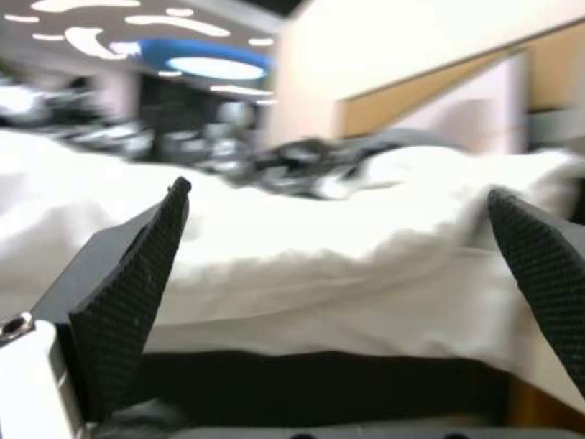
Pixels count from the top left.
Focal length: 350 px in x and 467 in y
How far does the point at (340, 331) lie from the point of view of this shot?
70.6 cm.
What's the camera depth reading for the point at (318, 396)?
73.7 cm.
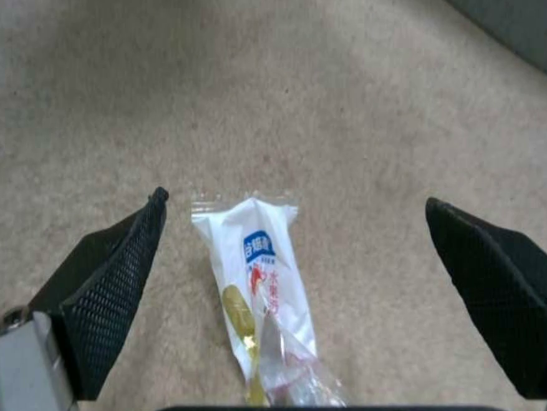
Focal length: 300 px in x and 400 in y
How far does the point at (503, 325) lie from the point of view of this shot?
8.0 cm.
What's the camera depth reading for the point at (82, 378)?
6.9 cm.
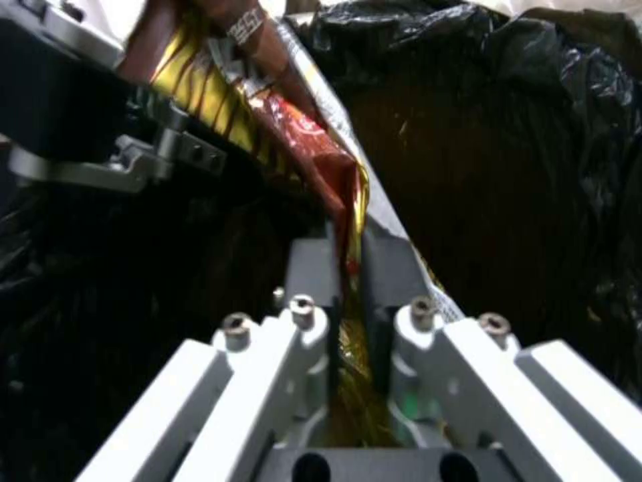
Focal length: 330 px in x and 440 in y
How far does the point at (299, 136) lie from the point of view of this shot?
12.1 cm.
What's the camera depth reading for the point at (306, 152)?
11.8 cm.
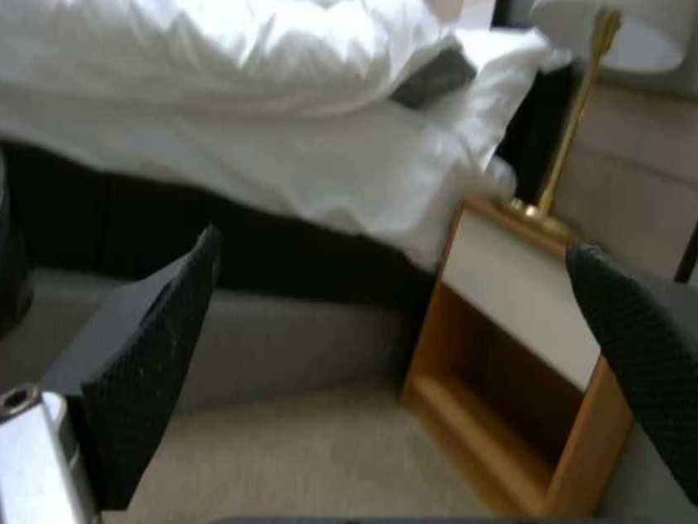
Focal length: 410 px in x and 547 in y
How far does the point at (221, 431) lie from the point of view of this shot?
71.6 cm.
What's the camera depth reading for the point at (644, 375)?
8.7 cm.
